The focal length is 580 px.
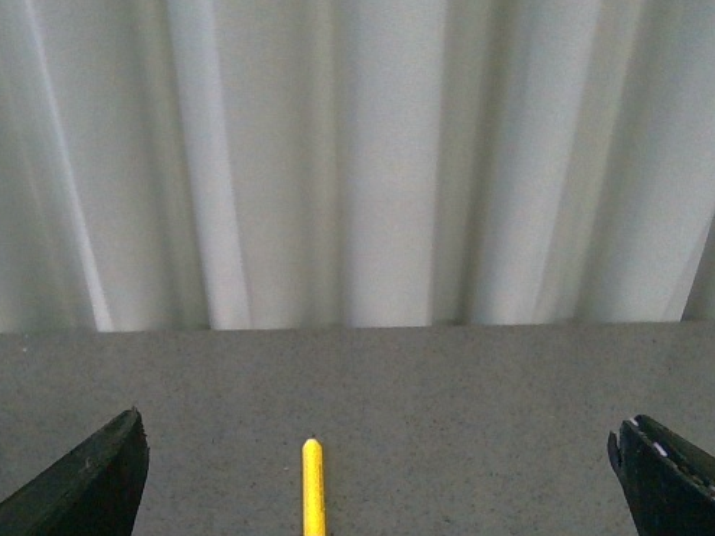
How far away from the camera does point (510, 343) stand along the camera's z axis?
2.062ft

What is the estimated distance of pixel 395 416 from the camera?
1.678 ft

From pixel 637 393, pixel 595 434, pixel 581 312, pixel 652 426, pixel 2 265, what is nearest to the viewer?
pixel 652 426

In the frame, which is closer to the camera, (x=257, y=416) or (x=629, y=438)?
(x=629, y=438)

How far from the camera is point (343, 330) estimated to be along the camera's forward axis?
2.101ft

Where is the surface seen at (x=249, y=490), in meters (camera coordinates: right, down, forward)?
(-0.083, 0.171, 0.429)

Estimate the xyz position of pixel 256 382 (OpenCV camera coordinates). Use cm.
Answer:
(-9.9, 11.2, 55.3)

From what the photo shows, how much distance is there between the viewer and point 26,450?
46.1 cm

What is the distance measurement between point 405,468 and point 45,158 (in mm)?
470

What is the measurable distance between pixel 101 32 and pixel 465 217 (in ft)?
1.338

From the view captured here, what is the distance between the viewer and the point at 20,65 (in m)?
0.533

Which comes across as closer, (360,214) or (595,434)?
(595,434)

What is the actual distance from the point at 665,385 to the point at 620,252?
0.165 metres

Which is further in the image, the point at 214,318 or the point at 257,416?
the point at 214,318

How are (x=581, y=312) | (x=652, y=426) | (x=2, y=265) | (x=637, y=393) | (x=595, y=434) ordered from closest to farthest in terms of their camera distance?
1. (x=652, y=426)
2. (x=595, y=434)
3. (x=637, y=393)
4. (x=2, y=265)
5. (x=581, y=312)

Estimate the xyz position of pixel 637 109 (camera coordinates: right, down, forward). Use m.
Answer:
(0.281, -0.159, 0.602)

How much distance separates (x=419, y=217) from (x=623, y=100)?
232mm

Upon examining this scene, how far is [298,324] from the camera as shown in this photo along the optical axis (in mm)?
686

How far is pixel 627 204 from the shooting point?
0.643 metres

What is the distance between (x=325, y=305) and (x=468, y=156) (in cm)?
23.7

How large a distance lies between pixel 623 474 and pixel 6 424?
0.542 metres

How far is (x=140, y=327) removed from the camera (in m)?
0.651

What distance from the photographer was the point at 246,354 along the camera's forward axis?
1.953ft
